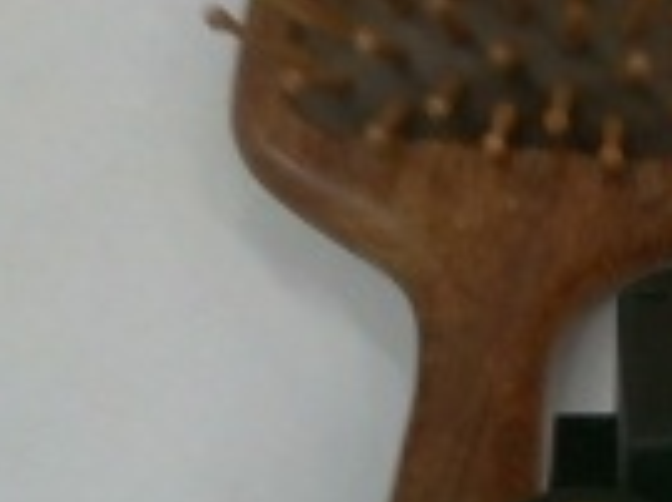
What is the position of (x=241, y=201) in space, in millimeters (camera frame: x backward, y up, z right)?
(-172, 7, -13)

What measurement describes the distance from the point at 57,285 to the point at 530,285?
0.236ft

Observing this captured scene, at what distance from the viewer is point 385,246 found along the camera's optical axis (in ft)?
0.487

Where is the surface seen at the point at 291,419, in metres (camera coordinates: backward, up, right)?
(-0.156, -0.024, -0.006)

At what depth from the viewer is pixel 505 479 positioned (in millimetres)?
121

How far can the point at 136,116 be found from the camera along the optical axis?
18.2cm

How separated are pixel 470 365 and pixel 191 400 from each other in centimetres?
4.6

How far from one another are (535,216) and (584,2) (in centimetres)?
3.0

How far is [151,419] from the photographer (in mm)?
160

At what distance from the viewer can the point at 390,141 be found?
0.147 meters

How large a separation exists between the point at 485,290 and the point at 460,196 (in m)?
0.015

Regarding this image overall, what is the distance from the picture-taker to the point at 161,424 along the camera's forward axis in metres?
0.159

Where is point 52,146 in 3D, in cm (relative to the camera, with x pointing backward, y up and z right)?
(-18.2, 1.6, -4.2)

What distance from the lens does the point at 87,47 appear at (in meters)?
0.189

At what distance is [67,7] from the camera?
19.3 centimetres

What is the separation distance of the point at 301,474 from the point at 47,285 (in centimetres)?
4.8

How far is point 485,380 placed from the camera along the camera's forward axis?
12.9cm

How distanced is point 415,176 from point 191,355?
42 mm
